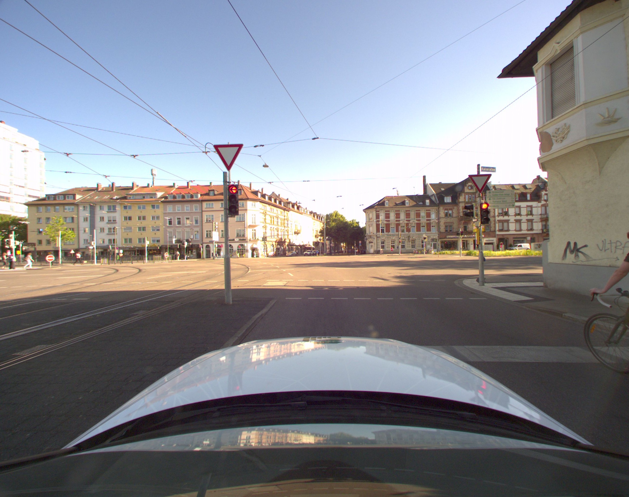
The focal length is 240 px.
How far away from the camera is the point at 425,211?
5753cm

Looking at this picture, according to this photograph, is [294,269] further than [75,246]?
No

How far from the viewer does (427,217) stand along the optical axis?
57.3 m

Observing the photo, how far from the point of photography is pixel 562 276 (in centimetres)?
711

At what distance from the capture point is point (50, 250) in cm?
5869

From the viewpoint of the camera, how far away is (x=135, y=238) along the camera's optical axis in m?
58.5

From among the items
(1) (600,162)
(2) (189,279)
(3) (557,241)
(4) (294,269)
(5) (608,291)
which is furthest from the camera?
(4) (294,269)

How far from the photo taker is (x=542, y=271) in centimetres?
773

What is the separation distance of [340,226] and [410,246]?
65.9 ft

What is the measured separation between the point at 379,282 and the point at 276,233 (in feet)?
201

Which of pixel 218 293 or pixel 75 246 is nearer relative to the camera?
pixel 218 293

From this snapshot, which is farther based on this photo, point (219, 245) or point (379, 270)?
point (219, 245)

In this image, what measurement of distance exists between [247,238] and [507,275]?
5389cm

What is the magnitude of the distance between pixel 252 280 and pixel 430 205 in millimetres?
56510

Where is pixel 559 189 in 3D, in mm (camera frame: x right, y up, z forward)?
(7346, 1741, 7177)

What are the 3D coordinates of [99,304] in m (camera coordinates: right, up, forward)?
(-5.97, -1.55, 6.39)

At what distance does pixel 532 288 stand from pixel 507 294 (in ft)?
4.20

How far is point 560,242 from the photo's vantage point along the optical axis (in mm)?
7184

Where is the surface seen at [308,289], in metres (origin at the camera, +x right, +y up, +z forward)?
(-0.38, -1.51, 8.50)

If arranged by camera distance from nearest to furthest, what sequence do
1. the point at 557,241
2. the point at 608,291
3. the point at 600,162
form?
the point at 608,291 < the point at 600,162 < the point at 557,241

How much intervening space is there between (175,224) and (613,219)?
223ft

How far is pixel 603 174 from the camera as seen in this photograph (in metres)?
6.05

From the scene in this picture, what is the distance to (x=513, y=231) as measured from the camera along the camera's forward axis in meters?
56.9
